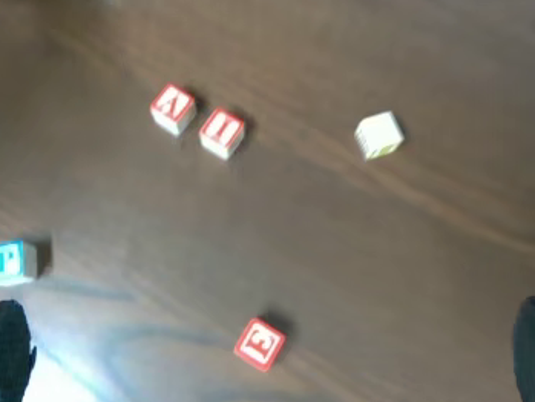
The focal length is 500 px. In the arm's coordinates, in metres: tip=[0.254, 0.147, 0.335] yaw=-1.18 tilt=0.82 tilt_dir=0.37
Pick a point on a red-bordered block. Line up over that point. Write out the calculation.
Red-bordered block: at (259, 344)
Spot straight below the gripper: (259, 356)
Offset right in the picture ≈ 0.000 m
Offset up in the picture ≈ 0.009 m
Picture right, in the arm's axes = (cos(yaw), sin(yaw)) = (cos(-1.18), sin(-1.18)) = (0.381, -0.925)
Picture up, in the arm's axes = (-sin(yaw), cos(yaw)) = (0.925, 0.381)
Move = offset right × picture right + offset up × picture up = 0.000 × (0.381, -0.925) + 0.009 × (0.925, 0.381) = (0.008, 0.003) m
Goal = tip + move = (0.254, 0.147) + (0.008, 0.003) = (0.262, 0.150) m
Length of the move = √(0.008² + 0.003²) = 0.009 m
Lined up already (within 0.02 m)? 0.009 < 0.02, so yes
